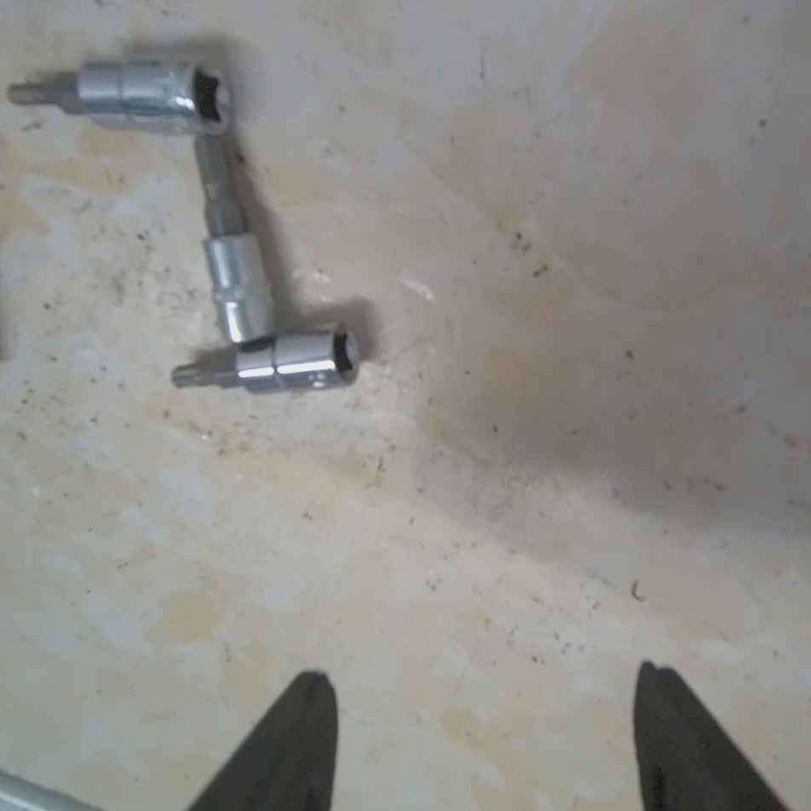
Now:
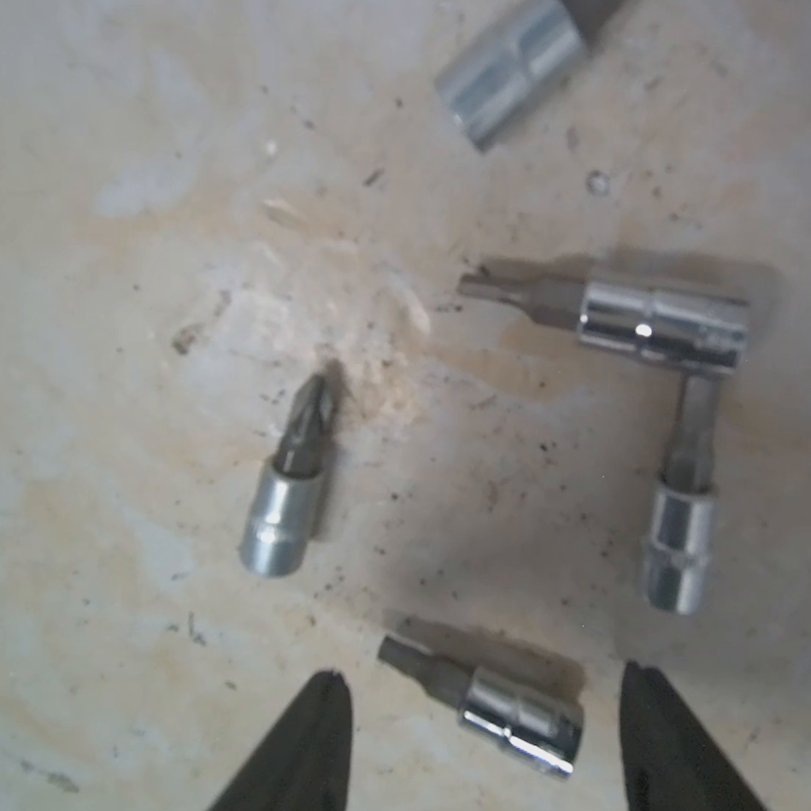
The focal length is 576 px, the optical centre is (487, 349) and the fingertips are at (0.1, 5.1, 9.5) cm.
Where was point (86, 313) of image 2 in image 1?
out of view
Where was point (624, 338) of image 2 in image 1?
[116, 110]
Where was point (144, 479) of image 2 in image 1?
out of view
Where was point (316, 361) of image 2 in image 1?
out of view
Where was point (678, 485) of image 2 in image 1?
[212, 236]
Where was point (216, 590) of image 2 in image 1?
out of view
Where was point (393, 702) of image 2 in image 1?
[108, 497]
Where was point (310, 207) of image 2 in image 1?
out of view
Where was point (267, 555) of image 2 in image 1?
out of view
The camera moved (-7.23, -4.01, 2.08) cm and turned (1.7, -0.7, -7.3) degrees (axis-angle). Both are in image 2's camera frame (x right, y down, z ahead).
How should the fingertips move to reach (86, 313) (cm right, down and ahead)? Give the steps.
Same point in image 1: out of view, so can't triangulate
Depth: about 10.0 cm
Right of the camera = (x - centre x) * depth / focal length = (86 - 487) * 10.0 / 576 = -7.0 cm
Down from the camera = (y - centre y) * depth / focal length = (313 - 349) * 10.0 / 576 = -0.6 cm
Offset = (right, down, depth) - fingertips = (-7.0, -0.6, 10.0) - (0.1, 5.1, 9.5) = (-7.1, -5.7, 0.5) cm
Between the fingers? no
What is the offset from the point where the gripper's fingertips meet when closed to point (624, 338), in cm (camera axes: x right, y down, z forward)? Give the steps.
Same point in image 1: (116, 110)
Lens distortion: small
Without the rotation = (116, 110) rotated by (-1.7, 0.7, 7.3) degrees = (162, 88)
Shift in x = 162 - 624 = -462 px
Pixels from centre = 162 - 487 = -325 px
Depth = (focal length * move right - pixels from centre * move ahead) / shift = (576 * (-7.23) - (-325) * 2.08) / (-462) = (-4164.48 - (-676)) / (-462) = -3488.48 / (-462) = 7.6 cm
Right of the camera = (x - centre x) * depth / focal length = (624 - 487) * 7.6 / 576 = 1.8 cm
Down from the camera = (y - centre y) * depth / focal length = (338 - 349) * 7.6 / 576 = -0.1 cm
Offset = (right, down, depth) - fingertips = (1.8, -0.1, 7.6) - (0.1, 5.1, 9.5) = (1.7, -5.2, -1.9) cm
Between the fingers? no
